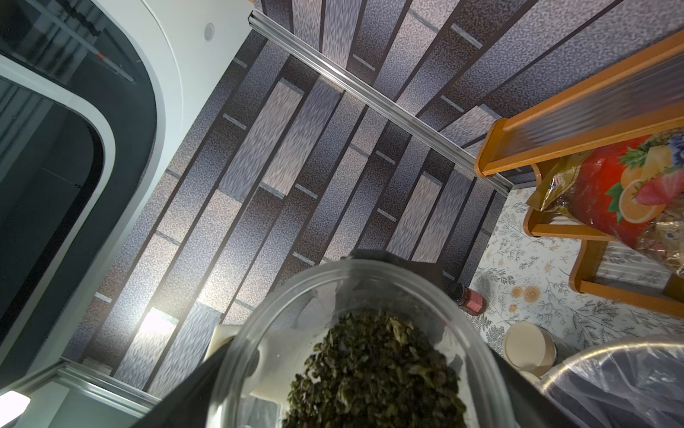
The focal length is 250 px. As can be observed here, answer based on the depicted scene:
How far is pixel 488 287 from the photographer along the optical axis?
687 mm

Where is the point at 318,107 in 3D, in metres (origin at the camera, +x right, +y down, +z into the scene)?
(-0.071, -0.305, 0.771)

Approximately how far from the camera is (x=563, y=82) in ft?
1.498

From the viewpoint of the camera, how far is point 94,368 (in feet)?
2.191

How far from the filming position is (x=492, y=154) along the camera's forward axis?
0.435m

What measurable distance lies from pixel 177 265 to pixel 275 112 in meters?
0.489

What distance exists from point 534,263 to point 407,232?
1.105 ft

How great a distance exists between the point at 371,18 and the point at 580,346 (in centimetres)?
73.5

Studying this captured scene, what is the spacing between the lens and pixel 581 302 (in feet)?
1.516

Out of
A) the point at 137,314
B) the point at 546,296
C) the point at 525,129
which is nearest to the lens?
the point at 525,129

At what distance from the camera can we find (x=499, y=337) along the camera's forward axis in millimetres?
585

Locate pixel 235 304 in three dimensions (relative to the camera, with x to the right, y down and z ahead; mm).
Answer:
(-305, 242, 729)

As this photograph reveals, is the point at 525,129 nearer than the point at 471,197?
Yes

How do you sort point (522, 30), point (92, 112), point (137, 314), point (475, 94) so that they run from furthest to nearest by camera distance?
point (92, 112) > point (137, 314) > point (475, 94) > point (522, 30)

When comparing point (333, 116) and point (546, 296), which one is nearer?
point (546, 296)

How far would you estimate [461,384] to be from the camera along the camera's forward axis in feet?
0.264

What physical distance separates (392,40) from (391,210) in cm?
43.0

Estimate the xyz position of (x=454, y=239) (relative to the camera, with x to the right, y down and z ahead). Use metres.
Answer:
(0.382, 0.079, 0.829)

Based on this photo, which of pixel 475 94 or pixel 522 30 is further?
pixel 475 94

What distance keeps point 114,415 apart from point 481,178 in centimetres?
123.0

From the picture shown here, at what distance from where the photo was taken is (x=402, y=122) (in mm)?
800

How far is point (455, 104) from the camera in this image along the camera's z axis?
65.3cm

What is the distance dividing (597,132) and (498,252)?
518 mm
